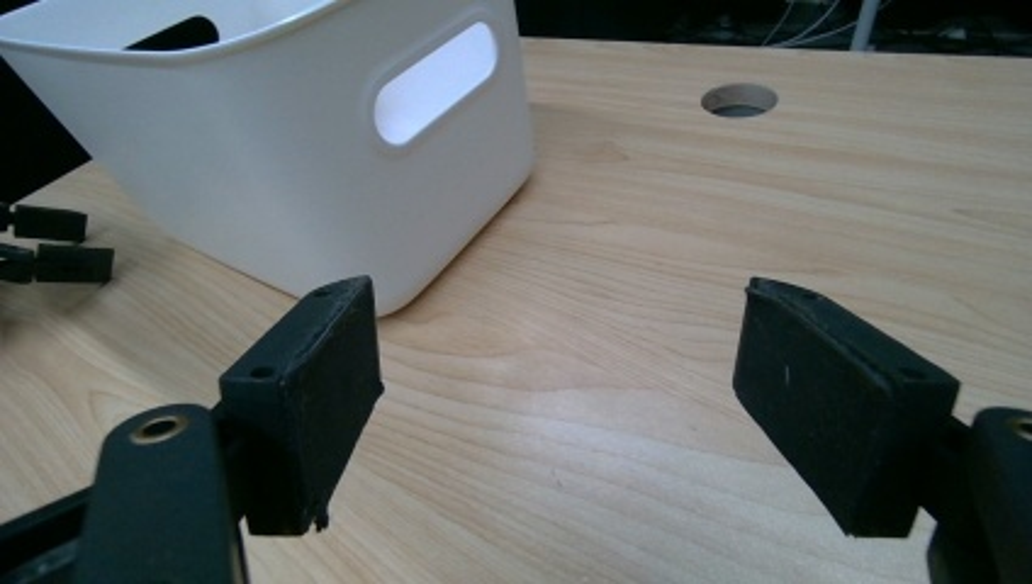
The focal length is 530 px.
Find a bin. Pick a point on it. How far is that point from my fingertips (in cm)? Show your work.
Where the fingertips would meet: pixel (556, 322), depth ≈ 11.2 cm
Bin: pixel (312, 139), depth ≈ 19.9 cm
Forward = object depth - fingertip depth = 19.9 - 11.2 = 8.7 cm
Right of the fingertips ≈ -8.5 cm
Down from the fingertips ≈ -6.4 cm
Total distance = √(forward² + right² + down²) = √(8.7² + (-8.5)² + (-6.4)²) = 13.7 cm
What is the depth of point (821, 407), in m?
0.08
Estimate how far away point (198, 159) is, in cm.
22.5
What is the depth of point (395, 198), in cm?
23.8
